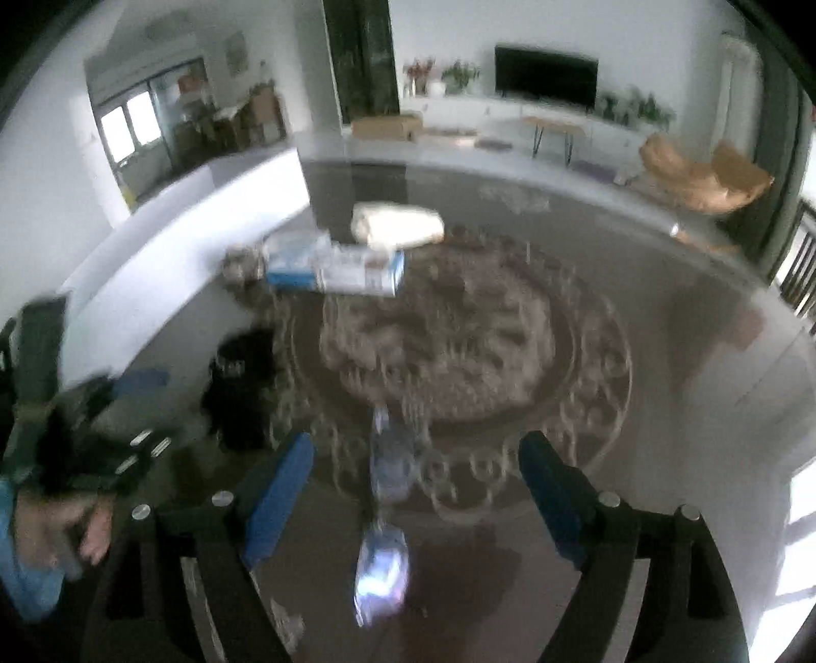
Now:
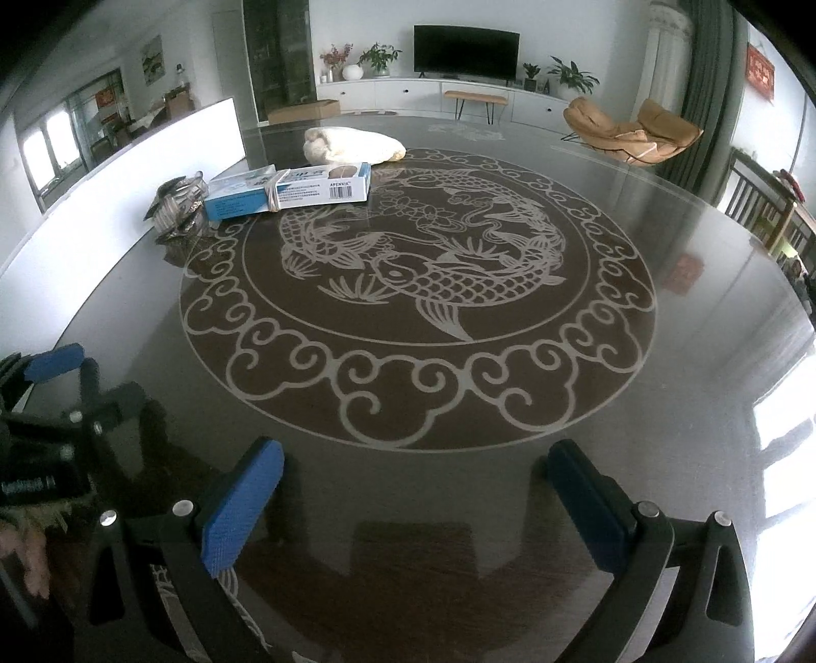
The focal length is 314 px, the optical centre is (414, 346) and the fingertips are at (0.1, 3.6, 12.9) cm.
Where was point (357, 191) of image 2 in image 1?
[386, 285]
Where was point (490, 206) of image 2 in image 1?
[498, 307]
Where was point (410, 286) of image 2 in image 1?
[403, 390]
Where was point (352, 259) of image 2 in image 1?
[369, 355]
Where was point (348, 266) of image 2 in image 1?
[364, 363]
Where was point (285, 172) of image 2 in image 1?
[332, 252]
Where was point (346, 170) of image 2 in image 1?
[380, 261]
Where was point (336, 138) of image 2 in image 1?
[377, 224]
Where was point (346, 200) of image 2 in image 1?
[377, 292]
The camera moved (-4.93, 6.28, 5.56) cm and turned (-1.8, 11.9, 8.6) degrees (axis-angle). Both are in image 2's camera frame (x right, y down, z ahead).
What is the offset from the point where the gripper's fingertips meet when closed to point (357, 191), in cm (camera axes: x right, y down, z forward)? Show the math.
In image 1: (386, 285)
Lens distortion: too large to triangulate
Estimated depth ~ 21.9 cm
Right of the camera ~ -4.4 cm
Down from the camera ~ -12.1 cm
Offset = (right, down, depth) - fingertips = (-4.4, -12.1, 21.9) - (0.1, 3.6, 12.9) = (-4.5, -15.7, 9.0) cm
Would closing now pinch that exact spot? no
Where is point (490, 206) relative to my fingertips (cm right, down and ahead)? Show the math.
In image 1: (498, 307)
Lens distortion: too large to triangulate
Estimated depth ~ 22.9 cm
Right of the camera ~ 6.1 cm
Down from the camera ~ -11.3 cm
Offset = (right, down, depth) - fingertips = (6.1, -11.3, 22.9) - (0.1, 3.6, 12.9) = (6.0, -14.9, 10.0) cm
Would closing now pinch that exact spot? no
